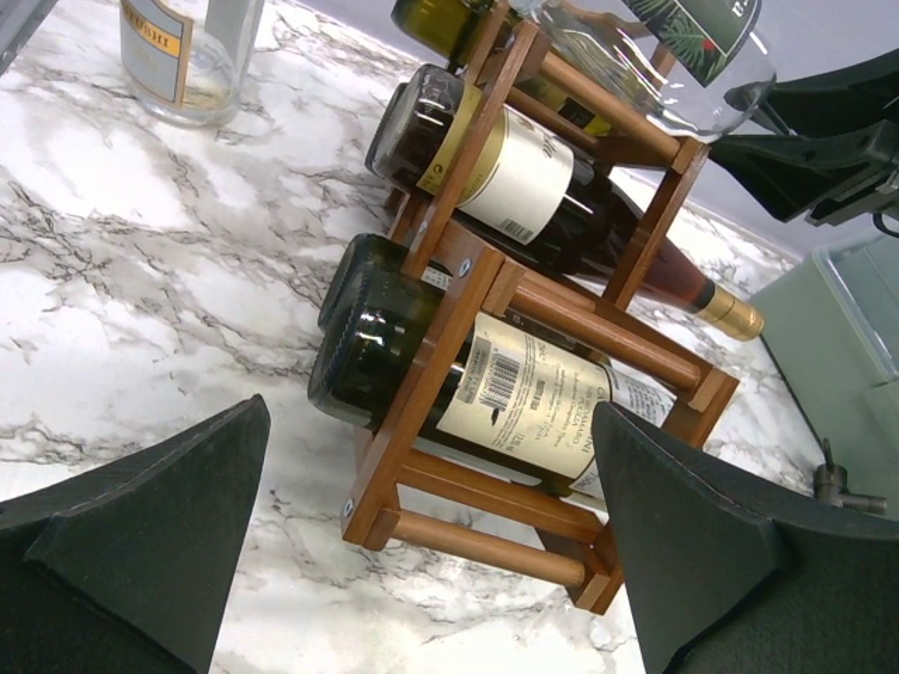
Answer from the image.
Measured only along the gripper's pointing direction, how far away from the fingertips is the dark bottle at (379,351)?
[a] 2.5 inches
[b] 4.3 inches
[a]
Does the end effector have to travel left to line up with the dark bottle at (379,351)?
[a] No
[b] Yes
[b]
